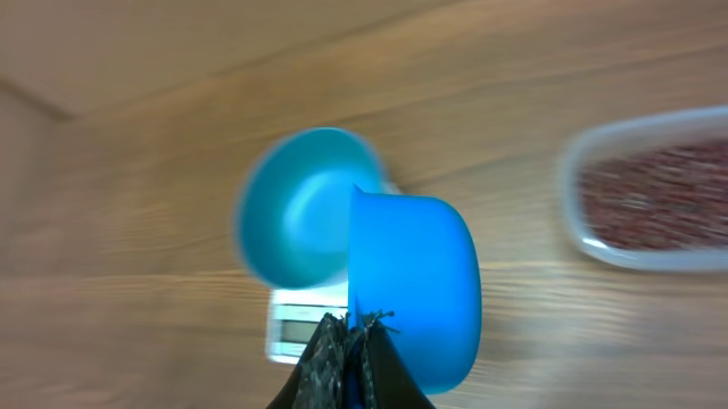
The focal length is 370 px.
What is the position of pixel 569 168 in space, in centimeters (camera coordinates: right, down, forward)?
(17.2, -2.8, 30.2)

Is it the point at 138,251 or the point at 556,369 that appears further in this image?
the point at 138,251

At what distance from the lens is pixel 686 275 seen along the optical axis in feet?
0.987

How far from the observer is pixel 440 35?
0.504 metres

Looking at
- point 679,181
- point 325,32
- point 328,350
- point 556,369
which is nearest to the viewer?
point 328,350

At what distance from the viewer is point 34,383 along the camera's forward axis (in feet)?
1.882

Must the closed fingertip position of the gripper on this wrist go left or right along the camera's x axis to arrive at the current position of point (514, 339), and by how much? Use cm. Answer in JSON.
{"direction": "right", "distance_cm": 14.0}

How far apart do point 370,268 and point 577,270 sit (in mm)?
307

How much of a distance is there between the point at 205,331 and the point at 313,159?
27.0cm

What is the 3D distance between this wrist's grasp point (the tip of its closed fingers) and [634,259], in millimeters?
257

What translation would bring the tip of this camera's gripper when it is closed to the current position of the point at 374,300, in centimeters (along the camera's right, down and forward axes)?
(0.4, -0.9, 0.1)

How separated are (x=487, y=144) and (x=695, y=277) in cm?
21.6

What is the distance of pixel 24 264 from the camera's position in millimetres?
716

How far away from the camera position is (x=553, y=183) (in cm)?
37.1

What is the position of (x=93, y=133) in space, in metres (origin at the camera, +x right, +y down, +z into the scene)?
(-0.585, -0.152, 0.801)

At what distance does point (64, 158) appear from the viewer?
812mm

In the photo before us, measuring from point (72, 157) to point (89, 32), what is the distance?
1.047 feet

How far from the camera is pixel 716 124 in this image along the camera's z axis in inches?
10.98

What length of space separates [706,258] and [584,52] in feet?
0.863

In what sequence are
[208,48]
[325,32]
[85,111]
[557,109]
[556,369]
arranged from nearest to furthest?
[556,369]
[557,109]
[325,32]
[208,48]
[85,111]

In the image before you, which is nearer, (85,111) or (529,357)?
(529,357)

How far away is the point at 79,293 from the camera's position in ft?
2.014

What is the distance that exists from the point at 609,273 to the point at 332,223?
270 millimetres

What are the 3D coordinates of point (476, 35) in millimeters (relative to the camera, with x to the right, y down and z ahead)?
(151, -218, 479)

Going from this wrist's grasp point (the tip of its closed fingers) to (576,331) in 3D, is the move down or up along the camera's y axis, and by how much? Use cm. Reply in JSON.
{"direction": "down", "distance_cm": 7.7}

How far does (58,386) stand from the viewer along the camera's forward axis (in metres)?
0.549
